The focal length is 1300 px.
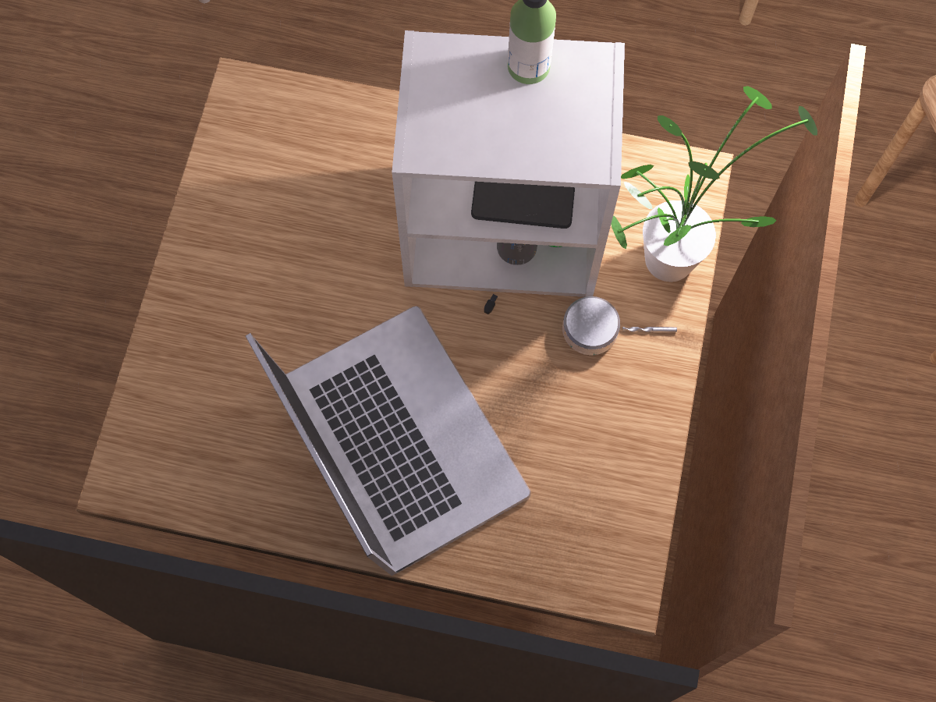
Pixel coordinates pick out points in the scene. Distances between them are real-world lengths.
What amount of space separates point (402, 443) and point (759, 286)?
679mm

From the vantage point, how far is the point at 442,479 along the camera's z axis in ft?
6.205

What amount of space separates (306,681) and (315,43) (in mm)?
1402

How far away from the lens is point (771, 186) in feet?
9.270

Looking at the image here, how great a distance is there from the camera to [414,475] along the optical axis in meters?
1.893

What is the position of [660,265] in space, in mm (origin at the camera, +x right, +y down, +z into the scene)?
(286, -127, 1938)

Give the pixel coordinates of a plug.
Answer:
(490,304)

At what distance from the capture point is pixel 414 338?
196.4 centimetres

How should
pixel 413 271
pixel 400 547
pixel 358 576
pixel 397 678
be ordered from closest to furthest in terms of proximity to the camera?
1. pixel 400 547
2. pixel 413 271
3. pixel 397 678
4. pixel 358 576

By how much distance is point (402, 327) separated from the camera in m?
1.971

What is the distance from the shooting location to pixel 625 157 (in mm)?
2081

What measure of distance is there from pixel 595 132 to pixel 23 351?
1517mm

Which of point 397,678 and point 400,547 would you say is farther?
point 397,678

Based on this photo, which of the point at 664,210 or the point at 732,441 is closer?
the point at 664,210

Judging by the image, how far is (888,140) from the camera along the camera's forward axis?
2.864 meters

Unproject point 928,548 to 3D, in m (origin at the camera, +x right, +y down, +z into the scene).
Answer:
(0.906, 0.389, 2.563)

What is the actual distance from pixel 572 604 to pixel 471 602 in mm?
706

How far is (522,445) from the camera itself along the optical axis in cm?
192.2
